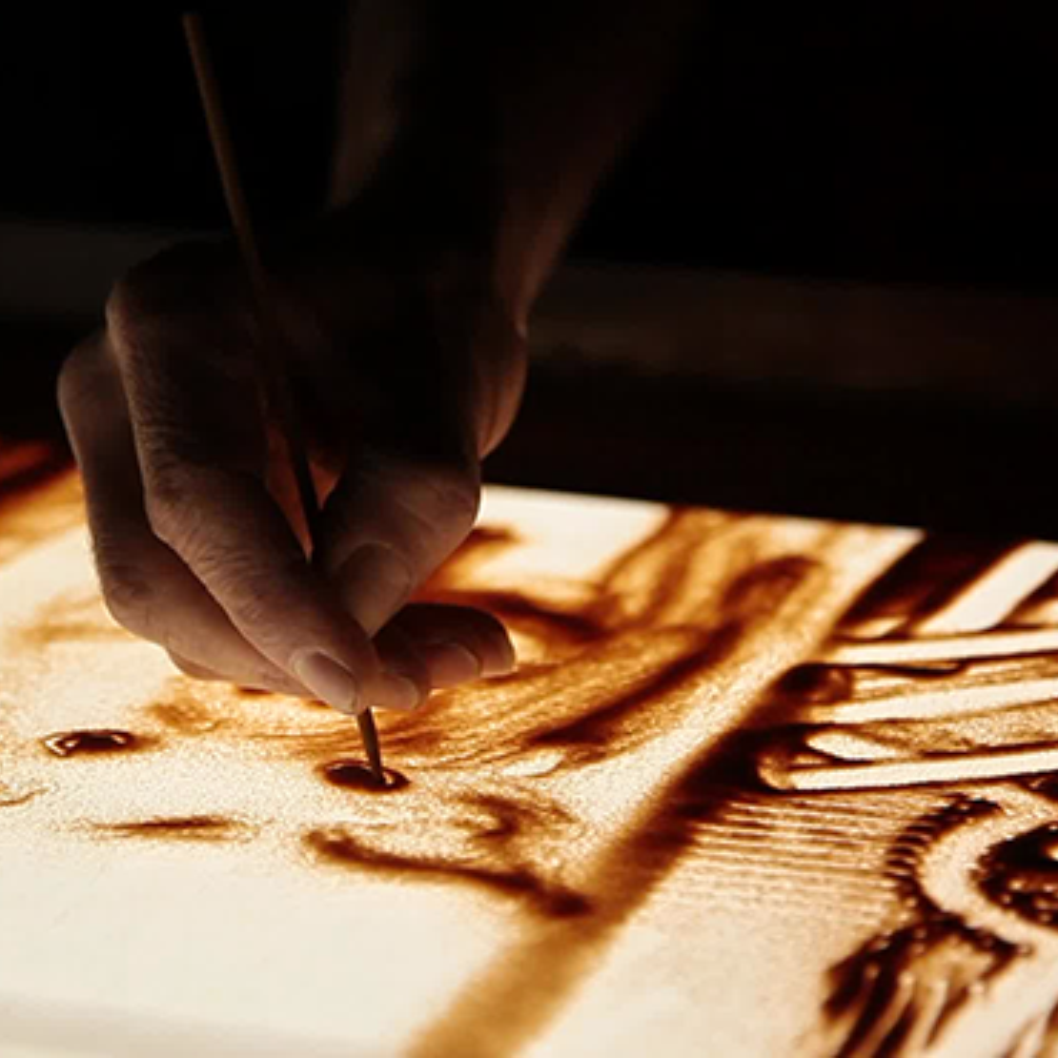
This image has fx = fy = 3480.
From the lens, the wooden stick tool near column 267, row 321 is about 27.7 inches away.
